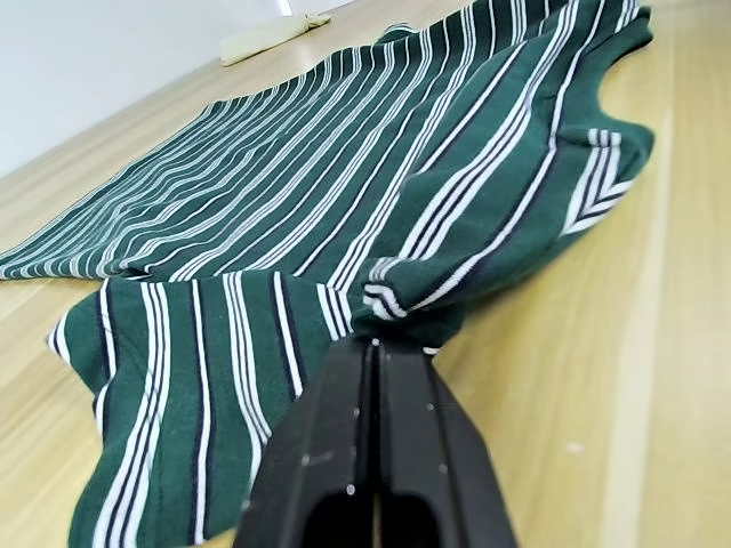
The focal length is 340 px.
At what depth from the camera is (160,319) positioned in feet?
0.477

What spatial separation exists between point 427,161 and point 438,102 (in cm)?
8.4

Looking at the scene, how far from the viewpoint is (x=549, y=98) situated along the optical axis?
0.187 m

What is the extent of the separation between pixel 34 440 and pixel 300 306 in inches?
4.84

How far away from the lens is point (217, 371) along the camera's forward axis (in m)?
0.124

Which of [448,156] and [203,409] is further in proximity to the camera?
[448,156]

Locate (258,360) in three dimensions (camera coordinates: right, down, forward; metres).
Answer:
(-0.039, 0.022, 0.121)

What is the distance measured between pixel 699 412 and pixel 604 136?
0.113m

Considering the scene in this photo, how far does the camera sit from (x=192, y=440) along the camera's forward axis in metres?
0.106

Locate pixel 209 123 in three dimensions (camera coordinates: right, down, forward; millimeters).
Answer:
(-193, -207, 415)

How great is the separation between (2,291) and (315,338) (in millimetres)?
273

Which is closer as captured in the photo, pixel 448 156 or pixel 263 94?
pixel 448 156

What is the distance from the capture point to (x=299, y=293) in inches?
5.26

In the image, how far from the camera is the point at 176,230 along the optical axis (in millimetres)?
242

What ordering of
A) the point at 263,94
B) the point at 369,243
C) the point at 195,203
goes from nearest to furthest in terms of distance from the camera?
the point at 369,243 < the point at 195,203 < the point at 263,94

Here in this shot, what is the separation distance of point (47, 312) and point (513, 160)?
268 millimetres

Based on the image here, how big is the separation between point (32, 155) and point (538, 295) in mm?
848

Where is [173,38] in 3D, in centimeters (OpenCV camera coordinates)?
(-40.9, -53.5, 71.2)

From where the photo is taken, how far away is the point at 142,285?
159 millimetres

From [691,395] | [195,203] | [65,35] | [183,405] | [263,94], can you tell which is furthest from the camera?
[65,35]

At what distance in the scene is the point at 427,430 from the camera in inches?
2.36

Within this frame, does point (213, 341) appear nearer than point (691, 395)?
No

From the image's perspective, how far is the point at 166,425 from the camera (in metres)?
0.111
